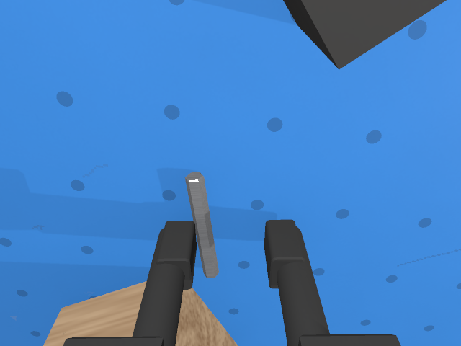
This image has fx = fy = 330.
Query: Which direction, left or right, aligns the end effector with the surface at x=16, y=308?
Result: left
Query: how far is the surface at x=32, y=340 off the gripper line vertically in the hand cam
(Unit: cm) Roughly is fine.
Result: down 7 cm
Query: In the left-right direction, how far is the driver bit from the fingers (cm)? Roughly is fine.
Result: left 1 cm
Query: Estimate the sideways and vertical offset of the surface at x=18, y=321 from the gripper's line of sight. (Unit: cm) Roughly is fine.
Result: left 9 cm, down 6 cm
Query: Homework: in the wrist camera image, how far above or below the gripper axis is the surface at x=16, y=308 (cm)? Roughly is fine.
Result: down 5 cm
